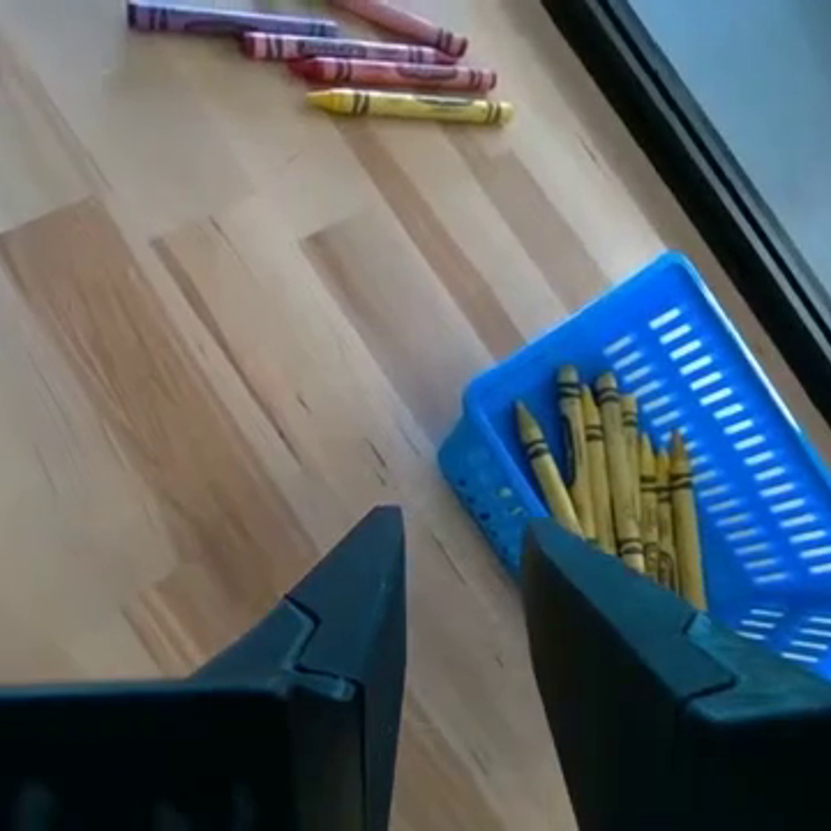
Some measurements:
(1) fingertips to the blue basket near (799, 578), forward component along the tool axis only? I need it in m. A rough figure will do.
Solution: Roughly 0.15 meters.
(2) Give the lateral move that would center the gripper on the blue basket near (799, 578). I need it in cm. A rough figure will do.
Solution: About 14 centimeters to the right.
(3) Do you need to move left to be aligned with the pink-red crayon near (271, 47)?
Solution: yes
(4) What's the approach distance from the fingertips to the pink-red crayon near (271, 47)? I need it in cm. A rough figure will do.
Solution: 22 centimeters forward.
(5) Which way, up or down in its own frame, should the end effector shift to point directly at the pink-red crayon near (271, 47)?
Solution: It's up in the gripper's frame.
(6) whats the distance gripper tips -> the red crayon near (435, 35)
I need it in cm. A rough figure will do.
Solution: My estimate: 28 centimeters.
